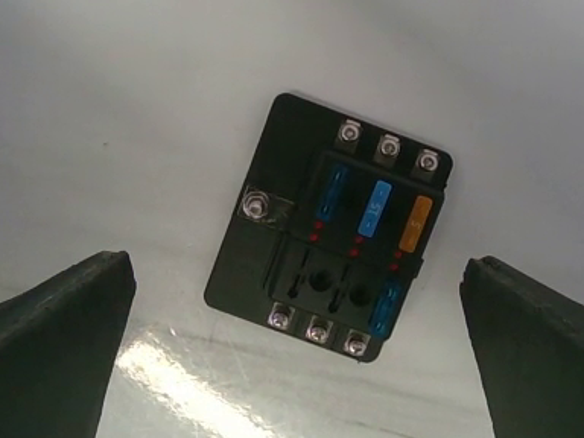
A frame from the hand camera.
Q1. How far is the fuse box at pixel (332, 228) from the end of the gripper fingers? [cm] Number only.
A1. 6.4

